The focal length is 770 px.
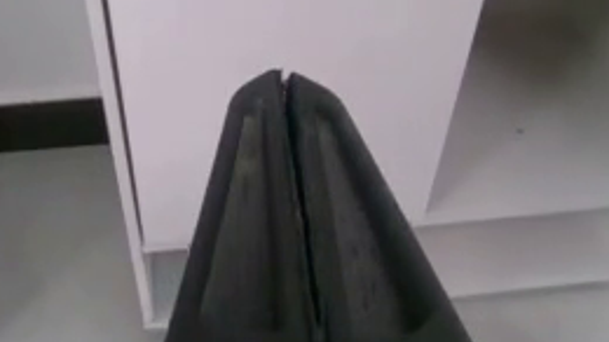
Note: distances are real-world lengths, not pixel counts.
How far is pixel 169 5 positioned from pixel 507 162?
40.0 cm

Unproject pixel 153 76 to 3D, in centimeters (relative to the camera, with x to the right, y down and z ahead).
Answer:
(-10.1, -6.3, 50.1)

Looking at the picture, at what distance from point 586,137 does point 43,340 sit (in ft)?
1.835

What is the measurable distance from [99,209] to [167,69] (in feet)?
1.266

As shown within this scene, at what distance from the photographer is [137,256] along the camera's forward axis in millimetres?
652

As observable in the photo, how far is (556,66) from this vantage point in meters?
0.825

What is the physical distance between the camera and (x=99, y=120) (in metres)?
0.882

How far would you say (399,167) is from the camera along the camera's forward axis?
2.058 ft

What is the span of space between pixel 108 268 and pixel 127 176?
260mm

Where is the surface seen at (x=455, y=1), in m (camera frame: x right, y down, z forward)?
(0.096, -0.111, 0.511)

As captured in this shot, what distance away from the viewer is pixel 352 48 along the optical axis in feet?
1.713

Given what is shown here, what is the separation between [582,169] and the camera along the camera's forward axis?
74.7 centimetres

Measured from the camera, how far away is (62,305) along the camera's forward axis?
0.768 m

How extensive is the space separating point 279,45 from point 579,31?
47.4 centimetres

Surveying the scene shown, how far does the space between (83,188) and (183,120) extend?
362 mm

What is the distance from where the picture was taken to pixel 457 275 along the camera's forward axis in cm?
79.7

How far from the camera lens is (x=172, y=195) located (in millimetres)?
598

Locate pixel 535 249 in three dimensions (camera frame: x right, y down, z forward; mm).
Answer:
(227, 77, 813)
